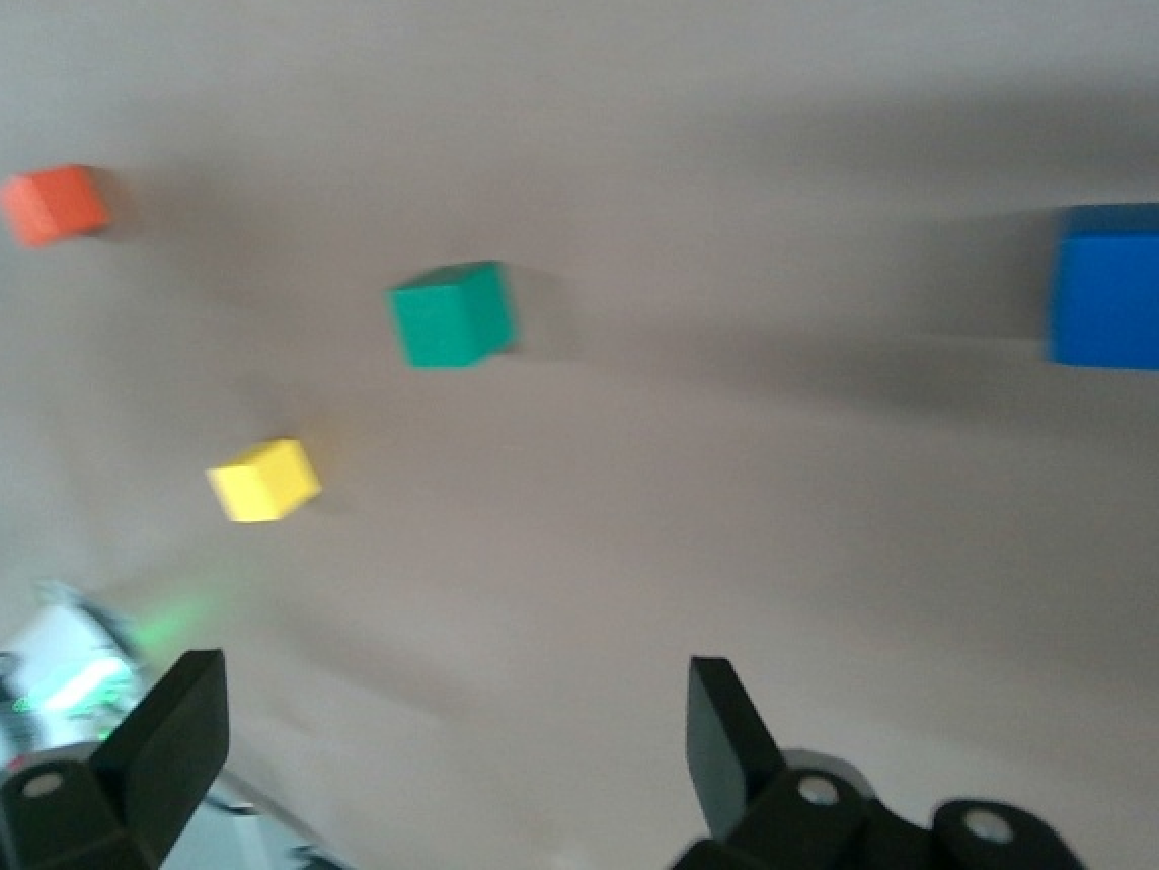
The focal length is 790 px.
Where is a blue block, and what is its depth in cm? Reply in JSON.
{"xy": [1107, 280], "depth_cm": 27.4}
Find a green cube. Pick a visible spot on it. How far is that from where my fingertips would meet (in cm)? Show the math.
Where the fingertips would meet: pixel (464, 672), depth ≈ 16.4 cm
Green cube: pixel (454, 317), depth ≈ 43.4 cm
Forward = object depth - fingertip depth = 43.4 - 16.4 = 27.0 cm
Right of the fingertips ≈ -2.3 cm
Down from the fingertips ≈ -9.8 cm
Straight-line distance = √(forward² + right² + down²) = √(27.0² + (-2.3)² + (-9.8)²) = 28.8 cm
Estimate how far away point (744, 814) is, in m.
0.10
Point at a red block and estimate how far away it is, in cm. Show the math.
Location: (49, 205)
Edge pixels: (7, 217), (96, 191)
Size in the image = √((96 - 7)² + (217 - 191)²) = 93 px
Actual size ≈ 7.4 cm
Distance from the camera = focal length × actual size / size in the image = 790 × 7.4 / 93 = 62.9 cm
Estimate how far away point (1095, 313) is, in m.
0.28
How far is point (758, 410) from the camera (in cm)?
41.3
